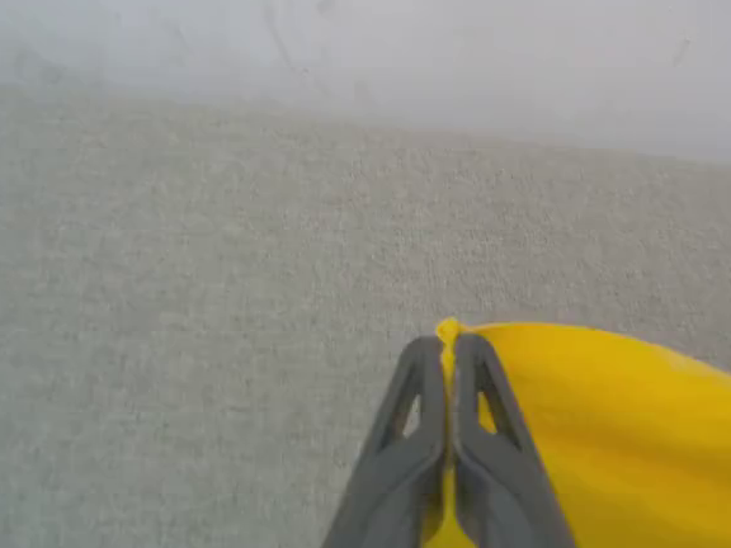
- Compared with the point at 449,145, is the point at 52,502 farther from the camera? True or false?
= false
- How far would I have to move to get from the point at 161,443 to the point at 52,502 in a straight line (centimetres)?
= 3.1
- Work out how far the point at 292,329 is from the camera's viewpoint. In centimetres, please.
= 23.1
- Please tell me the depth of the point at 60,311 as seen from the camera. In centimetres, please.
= 23.3
